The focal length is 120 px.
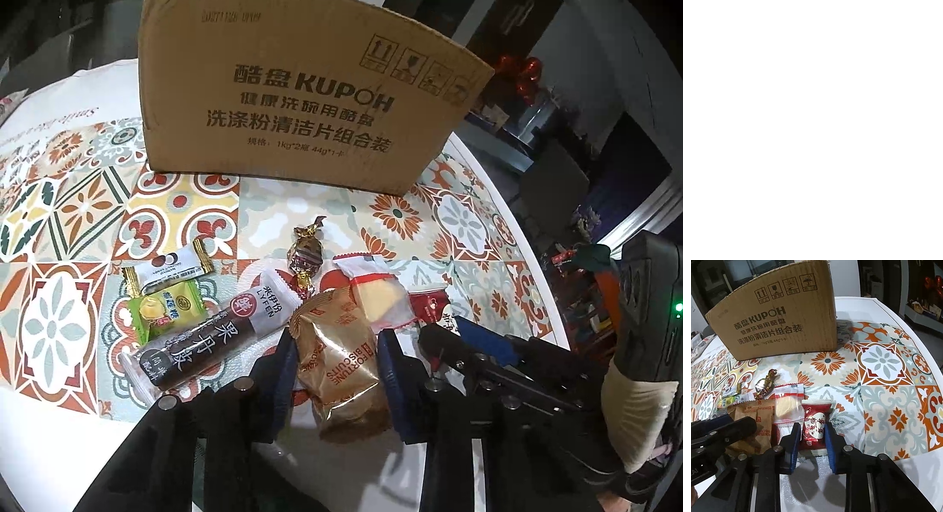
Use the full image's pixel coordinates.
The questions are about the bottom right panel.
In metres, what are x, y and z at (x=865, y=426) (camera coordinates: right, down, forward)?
(0.056, 0.045, 0.122)

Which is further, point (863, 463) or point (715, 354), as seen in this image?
point (715, 354)

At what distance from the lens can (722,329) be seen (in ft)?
0.508

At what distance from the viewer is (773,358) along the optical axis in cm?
21.9

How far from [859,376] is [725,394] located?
0.232 metres

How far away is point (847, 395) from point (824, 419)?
4.9cm

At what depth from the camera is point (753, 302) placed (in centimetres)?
12.0

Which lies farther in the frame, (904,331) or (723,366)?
(723,366)

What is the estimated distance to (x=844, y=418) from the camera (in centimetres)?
13.2

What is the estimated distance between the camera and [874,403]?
0.135 meters

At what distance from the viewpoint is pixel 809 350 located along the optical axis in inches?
7.92

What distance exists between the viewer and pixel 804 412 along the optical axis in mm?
138

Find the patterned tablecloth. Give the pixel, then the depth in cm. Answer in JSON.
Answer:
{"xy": [888, 380], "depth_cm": 14.9}

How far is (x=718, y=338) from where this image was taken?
49.3cm

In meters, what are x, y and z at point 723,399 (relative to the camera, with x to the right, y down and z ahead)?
(-0.171, 0.023, 0.169)

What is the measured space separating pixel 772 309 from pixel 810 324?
0.059 m

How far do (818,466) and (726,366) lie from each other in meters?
0.321

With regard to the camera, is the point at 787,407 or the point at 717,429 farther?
the point at 787,407
